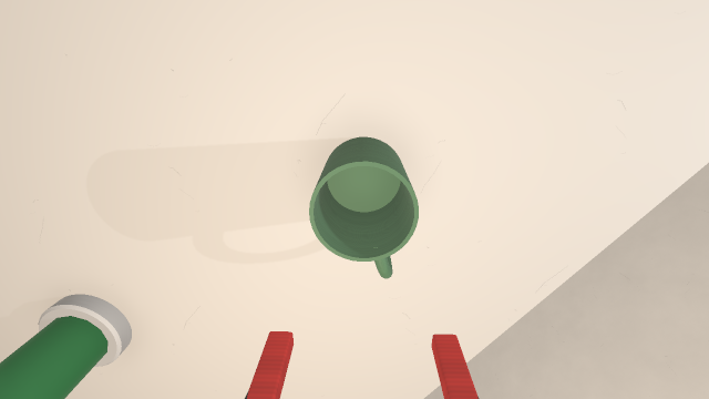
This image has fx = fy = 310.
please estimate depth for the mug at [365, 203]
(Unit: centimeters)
Approx. 29.3 centimeters
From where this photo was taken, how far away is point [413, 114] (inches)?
Approx. 10.5 inches
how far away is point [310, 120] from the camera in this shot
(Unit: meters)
Approx. 0.270 meters
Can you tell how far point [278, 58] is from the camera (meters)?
Approx. 0.253 meters
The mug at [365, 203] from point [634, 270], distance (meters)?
Approx. 0.562 meters
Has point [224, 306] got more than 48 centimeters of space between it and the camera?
No
